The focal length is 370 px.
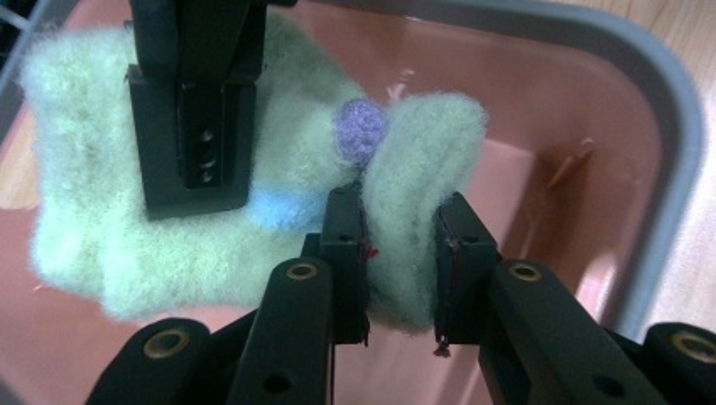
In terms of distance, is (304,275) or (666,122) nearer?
(304,275)

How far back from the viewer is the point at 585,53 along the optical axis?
106 mm

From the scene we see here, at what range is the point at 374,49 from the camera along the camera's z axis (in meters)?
0.154

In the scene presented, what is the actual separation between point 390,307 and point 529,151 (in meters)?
0.127

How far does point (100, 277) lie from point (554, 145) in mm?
171

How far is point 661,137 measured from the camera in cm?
9.3

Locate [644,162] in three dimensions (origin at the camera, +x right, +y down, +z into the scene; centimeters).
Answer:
(7.9, -1.1, 10.0)

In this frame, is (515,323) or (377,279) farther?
(377,279)

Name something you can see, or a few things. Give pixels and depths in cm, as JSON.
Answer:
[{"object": "green cloth", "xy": [83, 220], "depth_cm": 7.9}]

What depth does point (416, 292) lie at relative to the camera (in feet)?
0.273

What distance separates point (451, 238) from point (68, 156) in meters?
0.083

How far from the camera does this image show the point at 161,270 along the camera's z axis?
0.082 meters

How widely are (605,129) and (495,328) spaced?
90 mm

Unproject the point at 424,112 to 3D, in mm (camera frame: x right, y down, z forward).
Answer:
(16, -22, 89)

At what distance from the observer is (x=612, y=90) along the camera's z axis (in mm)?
108

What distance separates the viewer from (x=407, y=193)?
8.5 cm

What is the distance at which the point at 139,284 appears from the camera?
87mm

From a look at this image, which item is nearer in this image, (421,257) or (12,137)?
(421,257)
